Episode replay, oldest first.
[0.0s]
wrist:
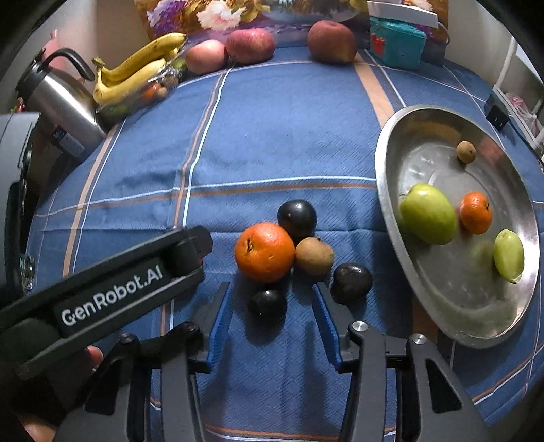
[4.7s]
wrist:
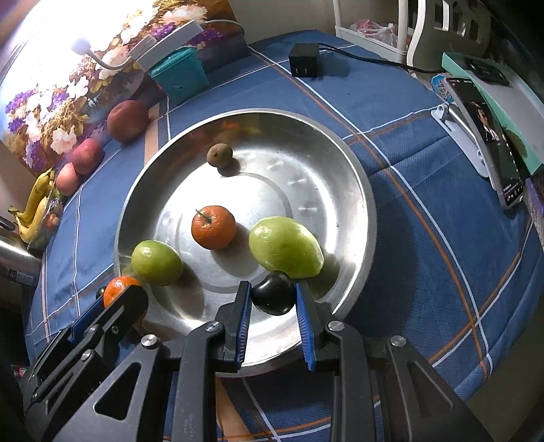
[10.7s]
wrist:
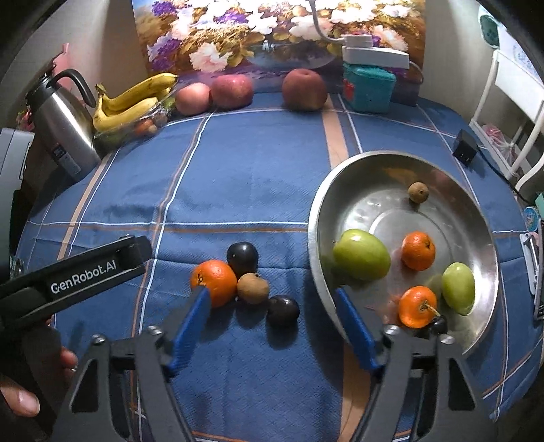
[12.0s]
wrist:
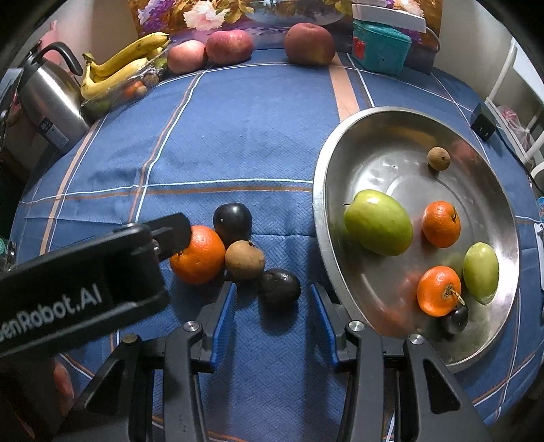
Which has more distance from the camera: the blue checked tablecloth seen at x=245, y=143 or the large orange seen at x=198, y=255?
the blue checked tablecloth
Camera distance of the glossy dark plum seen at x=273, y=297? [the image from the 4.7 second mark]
roughly 11.2cm
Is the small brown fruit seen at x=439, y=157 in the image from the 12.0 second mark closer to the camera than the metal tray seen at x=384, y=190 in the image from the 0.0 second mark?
no
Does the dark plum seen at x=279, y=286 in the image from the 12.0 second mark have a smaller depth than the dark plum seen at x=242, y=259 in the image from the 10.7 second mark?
yes
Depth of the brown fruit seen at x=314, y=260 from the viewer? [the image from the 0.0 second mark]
roughly 12.9cm
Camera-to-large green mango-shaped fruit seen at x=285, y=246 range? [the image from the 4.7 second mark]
roughly 12.9cm
